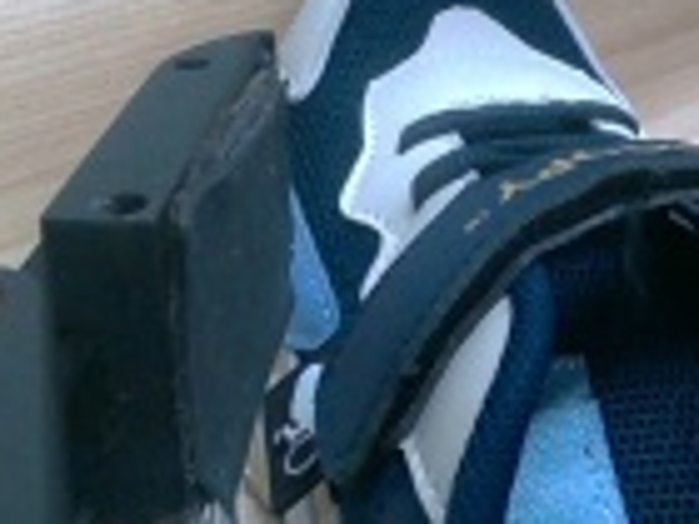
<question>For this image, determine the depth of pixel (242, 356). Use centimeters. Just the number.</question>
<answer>9.6</answer>
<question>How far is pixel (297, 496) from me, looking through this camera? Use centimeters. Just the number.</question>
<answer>15.7</answer>
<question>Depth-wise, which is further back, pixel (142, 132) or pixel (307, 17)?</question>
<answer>pixel (307, 17)</answer>
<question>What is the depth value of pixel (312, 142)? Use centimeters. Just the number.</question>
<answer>19.8</answer>
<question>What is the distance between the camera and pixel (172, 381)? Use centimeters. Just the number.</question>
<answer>8.3</answer>
